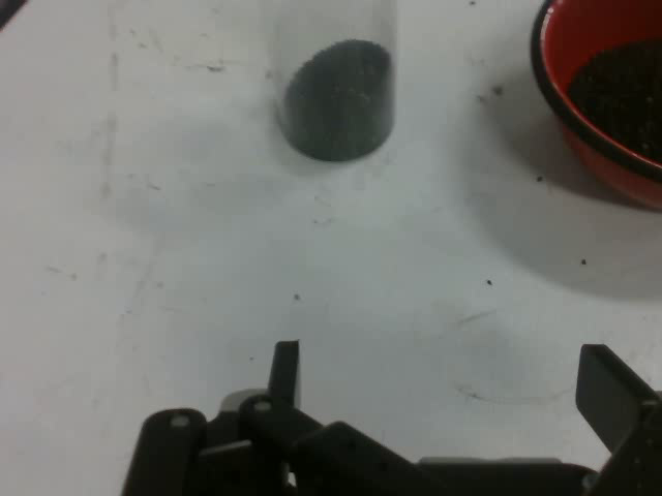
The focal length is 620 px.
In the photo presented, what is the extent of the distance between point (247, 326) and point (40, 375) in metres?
0.098

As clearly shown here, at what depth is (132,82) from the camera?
0.389 metres

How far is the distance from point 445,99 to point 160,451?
0.299 metres

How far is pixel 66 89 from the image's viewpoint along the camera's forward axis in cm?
38.9

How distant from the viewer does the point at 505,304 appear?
29.8cm

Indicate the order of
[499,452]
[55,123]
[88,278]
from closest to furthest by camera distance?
[499,452], [88,278], [55,123]

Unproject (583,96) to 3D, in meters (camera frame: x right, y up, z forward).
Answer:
(0.133, 0.080, 0.332)

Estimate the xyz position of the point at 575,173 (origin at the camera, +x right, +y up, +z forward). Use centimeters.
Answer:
(12.9, 3.9, 33.3)

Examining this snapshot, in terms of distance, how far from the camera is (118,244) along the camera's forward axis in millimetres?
329

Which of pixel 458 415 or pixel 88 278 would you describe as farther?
pixel 88 278

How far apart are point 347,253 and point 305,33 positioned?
0.352 feet

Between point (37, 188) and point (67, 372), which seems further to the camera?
point (37, 188)

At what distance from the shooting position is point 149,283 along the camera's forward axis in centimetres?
31.6

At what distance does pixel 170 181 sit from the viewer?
1.143ft

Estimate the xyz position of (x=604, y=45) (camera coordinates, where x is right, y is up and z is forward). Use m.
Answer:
(0.149, 0.110, 0.345)

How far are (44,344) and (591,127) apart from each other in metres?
0.269

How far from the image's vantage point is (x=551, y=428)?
26.9cm

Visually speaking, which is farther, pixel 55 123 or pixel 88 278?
pixel 55 123

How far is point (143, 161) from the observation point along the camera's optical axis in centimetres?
35.6

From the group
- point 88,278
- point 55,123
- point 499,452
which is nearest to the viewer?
point 499,452

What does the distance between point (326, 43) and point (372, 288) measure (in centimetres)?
11.7

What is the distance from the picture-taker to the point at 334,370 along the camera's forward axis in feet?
0.942

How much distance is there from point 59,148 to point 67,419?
162 mm
